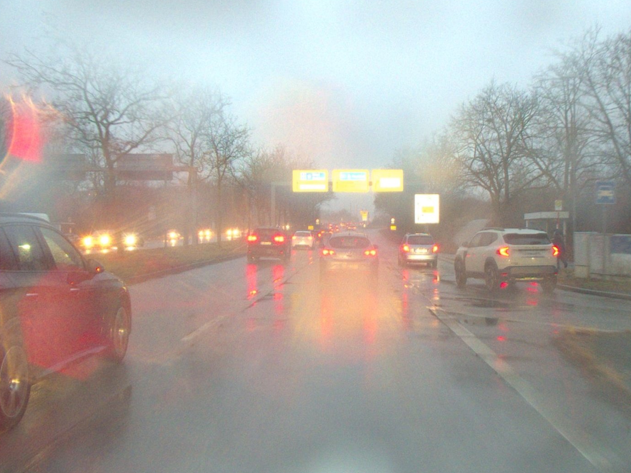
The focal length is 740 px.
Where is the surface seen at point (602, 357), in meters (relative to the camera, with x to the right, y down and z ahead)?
(3.43, 1.38, 8.62)

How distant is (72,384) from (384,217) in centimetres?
6643

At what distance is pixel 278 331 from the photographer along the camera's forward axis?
72682mm

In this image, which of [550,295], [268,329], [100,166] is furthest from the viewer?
[268,329]

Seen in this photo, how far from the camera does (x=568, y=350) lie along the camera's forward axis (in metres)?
9.37

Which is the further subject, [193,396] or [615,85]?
[615,85]

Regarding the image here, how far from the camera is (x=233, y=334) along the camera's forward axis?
1088cm

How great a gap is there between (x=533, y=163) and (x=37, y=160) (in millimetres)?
38350

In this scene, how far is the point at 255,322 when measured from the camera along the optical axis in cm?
7261

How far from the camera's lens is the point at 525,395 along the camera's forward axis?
7.02m

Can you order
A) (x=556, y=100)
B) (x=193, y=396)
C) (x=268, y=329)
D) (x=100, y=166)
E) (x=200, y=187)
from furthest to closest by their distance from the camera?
(x=268, y=329), (x=200, y=187), (x=556, y=100), (x=100, y=166), (x=193, y=396)

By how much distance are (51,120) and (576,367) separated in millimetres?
28322

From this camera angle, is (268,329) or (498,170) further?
(268,329)

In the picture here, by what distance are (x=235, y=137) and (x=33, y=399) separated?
5329cm

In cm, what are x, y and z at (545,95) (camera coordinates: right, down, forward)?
(1400, -818, 4401)

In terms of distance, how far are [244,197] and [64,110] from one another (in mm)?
35911

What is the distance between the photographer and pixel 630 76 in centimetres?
3496

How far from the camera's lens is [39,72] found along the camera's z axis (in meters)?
34.8

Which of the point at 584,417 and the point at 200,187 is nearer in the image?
the point at 584,417

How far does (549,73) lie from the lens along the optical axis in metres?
35.1

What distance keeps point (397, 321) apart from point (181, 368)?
2561 inches

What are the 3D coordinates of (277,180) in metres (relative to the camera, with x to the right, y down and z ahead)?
(-3.73, -5.23, 72.81)

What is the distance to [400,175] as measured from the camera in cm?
7253
